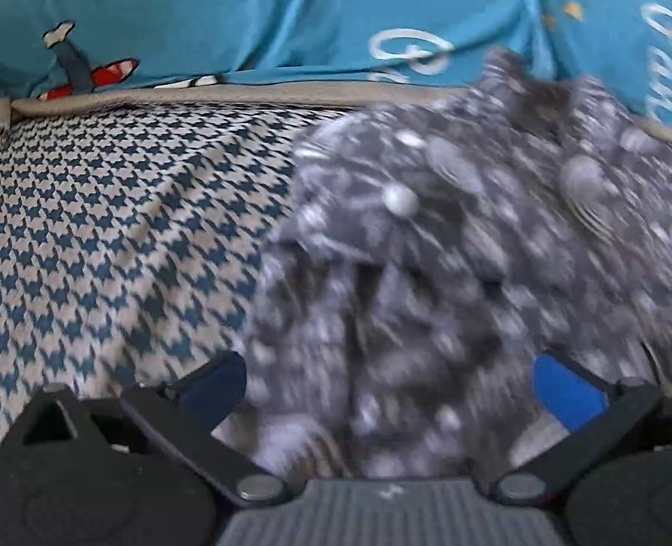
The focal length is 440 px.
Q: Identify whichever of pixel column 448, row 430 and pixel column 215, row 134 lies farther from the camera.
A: pixel column 215, row 134
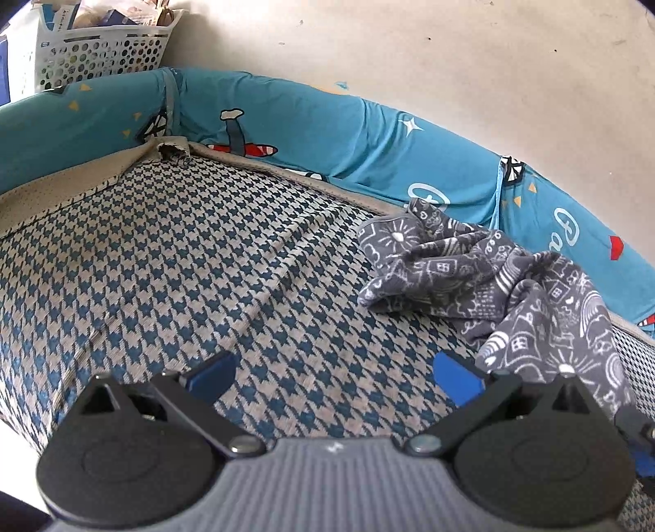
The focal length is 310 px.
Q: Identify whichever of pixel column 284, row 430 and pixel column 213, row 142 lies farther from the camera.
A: pixel column 213, row 142
